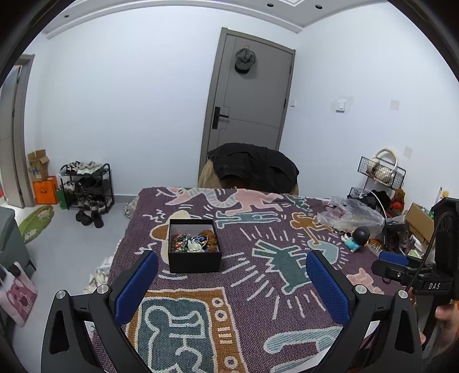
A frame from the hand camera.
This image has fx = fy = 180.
Question: Locate a patterned cloth and estimate the distance from the camera (centimeters).
Answer: (x=258, y=287), 32.7 cm

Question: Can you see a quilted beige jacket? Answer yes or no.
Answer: No.

